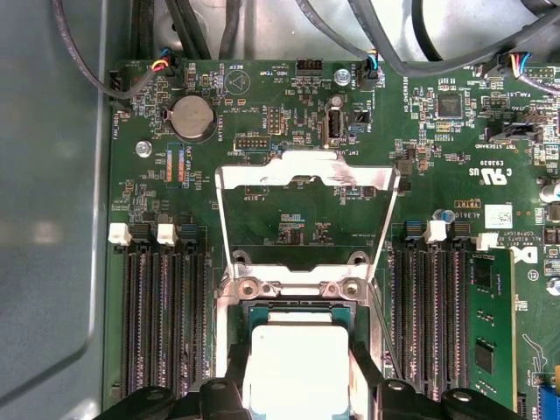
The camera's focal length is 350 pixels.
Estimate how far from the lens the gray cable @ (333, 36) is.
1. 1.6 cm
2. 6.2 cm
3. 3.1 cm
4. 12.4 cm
4
